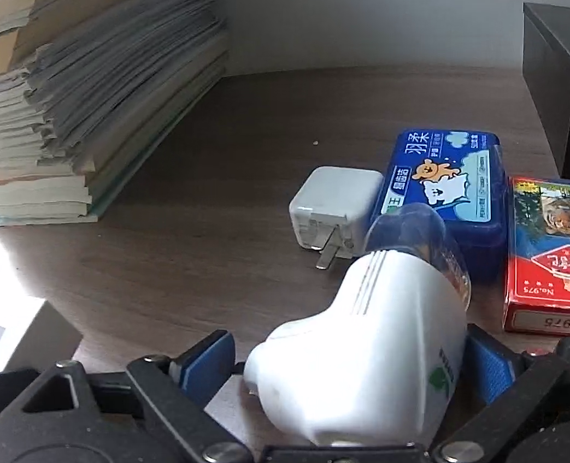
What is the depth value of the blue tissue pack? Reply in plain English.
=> Measured from the camera, the blue tissue pack is 0.177 m away.
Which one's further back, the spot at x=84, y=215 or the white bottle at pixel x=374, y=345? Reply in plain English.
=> Given the spot at x=84, y=215 and the white bottle at pixel x=374, y=345, the farther one from the lens is the spot at x=84, y=215.
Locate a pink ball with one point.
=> I don't see any pink ball in this image.
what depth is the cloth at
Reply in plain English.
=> No cloth in view, so I can't say.
